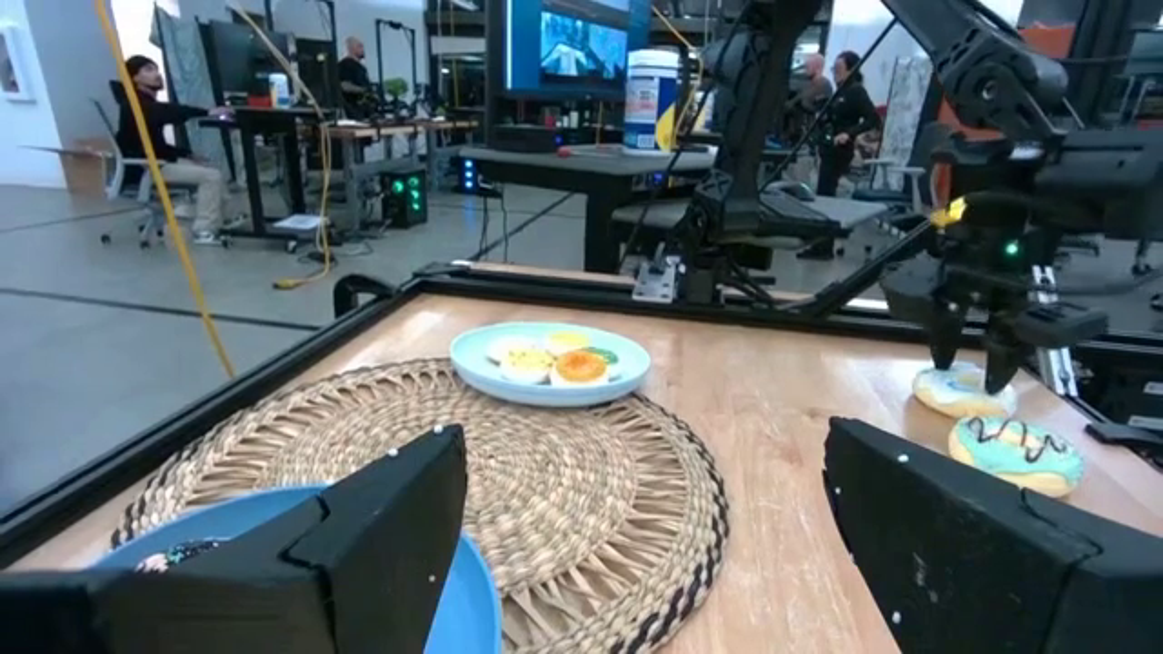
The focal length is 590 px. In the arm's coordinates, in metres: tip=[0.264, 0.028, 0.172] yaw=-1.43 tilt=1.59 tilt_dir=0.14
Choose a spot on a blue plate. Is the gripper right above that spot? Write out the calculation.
Blue plate: pixel (478, 371)
Spot straight below the gripper: below the picture
Gap right in the picture ≈ -0.095 m
Gap up in the picture ≈ 0.373 m
Picture right, in the arm's axes = (cos(yaw), sin(yaw)) = (cos(-1.43), sin(-1.43)) = (0.140, -0.990)
Picture up, in the arm's axes = (-sin(yaw), cos(yaw)) = (0.990, 0.140)
Move = gap right × picture right + gap up × picture up = -0.095 × (0.140, -0.990) + 0.373 × (0.990, 0.140) = (0.356, 0.146) m
New position = tip + move = (0.264, 0.028) + (0.356, 0.146) = (0.620, 0.174) m
Length of the move = √(0.356² + 0.146²) = 0.385 m
Lined up (within 0.02 m)? 0.385 ≥ 0.02, so no
